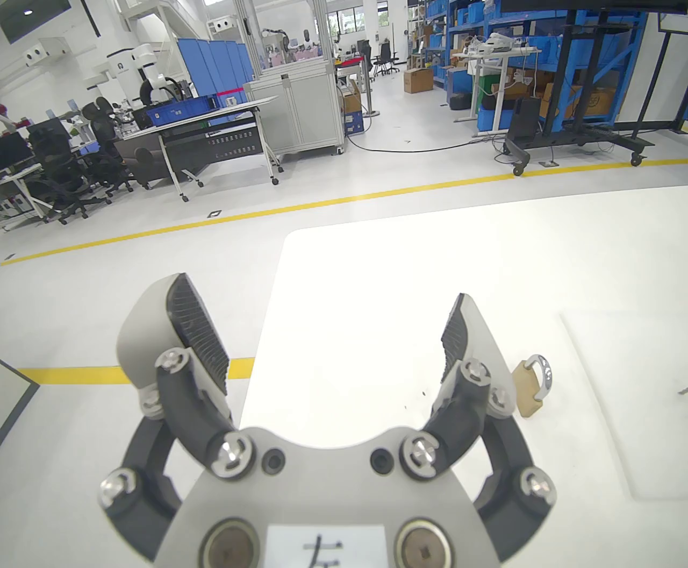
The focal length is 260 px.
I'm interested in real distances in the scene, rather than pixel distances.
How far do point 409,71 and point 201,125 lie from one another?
5188mm

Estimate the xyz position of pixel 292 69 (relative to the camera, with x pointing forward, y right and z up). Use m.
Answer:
(2.521, -0.434, 2.182)

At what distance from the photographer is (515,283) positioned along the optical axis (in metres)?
0.355

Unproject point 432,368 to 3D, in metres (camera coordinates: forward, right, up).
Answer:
(0.294, 0.113, -0.098)

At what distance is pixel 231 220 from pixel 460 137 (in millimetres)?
2654

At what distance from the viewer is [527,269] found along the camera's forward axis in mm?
369

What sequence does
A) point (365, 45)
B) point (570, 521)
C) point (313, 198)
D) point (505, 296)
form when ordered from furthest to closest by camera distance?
1. point (365, 45)
2. point (313, 198)
3. point (505, 296)
4. point (570, 521)

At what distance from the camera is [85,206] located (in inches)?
141.37

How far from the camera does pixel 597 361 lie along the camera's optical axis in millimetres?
263

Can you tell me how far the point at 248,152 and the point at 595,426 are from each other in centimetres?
303.2

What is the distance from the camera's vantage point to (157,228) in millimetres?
2461

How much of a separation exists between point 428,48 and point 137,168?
21.188 feet

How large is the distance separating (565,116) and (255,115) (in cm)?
300.2

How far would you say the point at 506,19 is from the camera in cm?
246.0

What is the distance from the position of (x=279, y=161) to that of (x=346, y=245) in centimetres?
319.1

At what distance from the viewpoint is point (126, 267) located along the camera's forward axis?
2.057 meters

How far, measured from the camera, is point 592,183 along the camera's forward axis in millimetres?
1758

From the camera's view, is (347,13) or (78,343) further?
(347,13)

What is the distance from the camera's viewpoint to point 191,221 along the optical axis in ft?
7.936

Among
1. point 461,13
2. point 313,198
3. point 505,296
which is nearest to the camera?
point 505,296

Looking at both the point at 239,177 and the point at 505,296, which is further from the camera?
the point at 239,177

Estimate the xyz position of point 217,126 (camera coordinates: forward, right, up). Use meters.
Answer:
(2.481, -1.165, 1.568)
